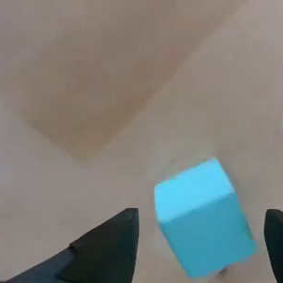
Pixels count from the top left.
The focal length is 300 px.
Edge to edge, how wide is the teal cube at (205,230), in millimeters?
30
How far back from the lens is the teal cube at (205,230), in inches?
4.4
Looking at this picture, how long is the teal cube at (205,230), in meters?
0.043
